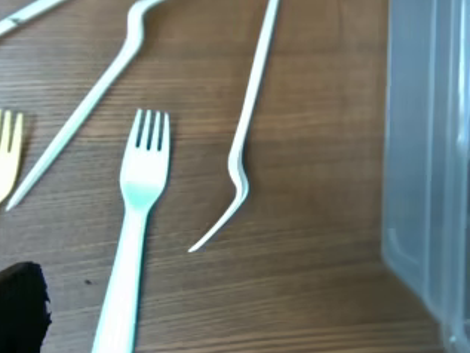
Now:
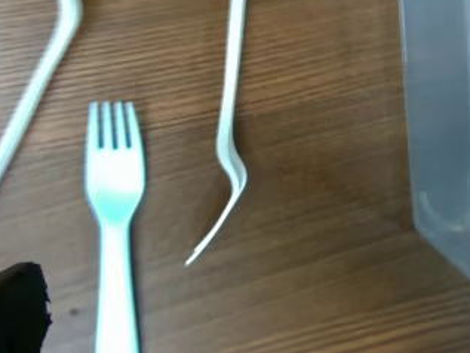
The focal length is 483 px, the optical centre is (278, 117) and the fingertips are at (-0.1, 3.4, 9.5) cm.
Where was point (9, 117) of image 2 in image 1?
[71, 112]
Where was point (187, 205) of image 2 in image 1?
[196, 205]
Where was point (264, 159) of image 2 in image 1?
[264, 178]
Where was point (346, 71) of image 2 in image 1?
[339, 118]
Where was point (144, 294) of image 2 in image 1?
[148, 277]
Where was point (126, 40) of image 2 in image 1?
[171, 67]
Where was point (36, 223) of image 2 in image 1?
[74, 200]
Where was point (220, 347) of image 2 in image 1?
[203, 337]
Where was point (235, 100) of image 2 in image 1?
[248, 126]
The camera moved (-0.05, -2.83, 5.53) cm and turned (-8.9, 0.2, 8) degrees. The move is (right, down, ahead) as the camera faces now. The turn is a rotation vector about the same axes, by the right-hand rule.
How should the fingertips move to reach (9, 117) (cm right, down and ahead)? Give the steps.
Match in image 1: (71, 112)
Lens distortion: small
Corrected for the turn = (71, 112) rotated by (8.9, -0.2, -8) degrees = (63, 66)
Parallax in x = 63 - 9 = 54 px
Pixels from centre = 63 - 278 = -215 px
Depth = (focal length · move right - pixels from centre · move ahead) / parallax = (483 · (-0.05) - (-215) · 5.53) / 54 = (-24.15 - (-1188.95)) / 54 = 1164.8 / 54 = 21.6 cm
Right of the camera = (x - centre x) · depth / focal length = (9 - 278) · 21.6 / 483 = -12.0 cm
Down from the camera = (y - centre y) · depth / focal length = (117 - 117) · 21.6 / 483 = 0.0 cm
Offset = (right, down, depth) - fingertips = (-12.0, 0.0, 21.6) - (-0.1, 3.4, 9.5) = (-11.9, -3.4, 12.1) cm
Would closing now pinch that exact spot? no
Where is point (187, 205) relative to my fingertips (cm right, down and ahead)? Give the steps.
Match in image 1: (196, 205)
Lens distortion: small
Corrected for the turn = (196, 205) rotated by (8.9, -0.2, -8) degrees = (203, 140)
Parallax in y = 140 - 205 = -65 px
Pixels from centre = 140 - 117 = 23 px
Depth = (focal length · move down - pixels from centre · move ahead) / parallax = (483 · (-2.83) - 23 · 5.53) / (-65) = (-1366.89 - 127.19) / (-65) = -1494.08 / (-65) = 23.0 cm
Right of the camera = (x - centre x) · depth / focal length = (187 - 278) · 23.0 / 483 = -4.3 cm
Down from the camera = (y - centre y) · depth / focal length = (205 - 117) · 23.0 / 483 = 4.2 cm
Offset = (right, down, depth) - fingertips = (-4.3, 4.2, 23.0) - (-0.1, 3.4, 9.5) = (-4.2, 0.8, 13.5) cm
Would closing now pinch that exact spot? no
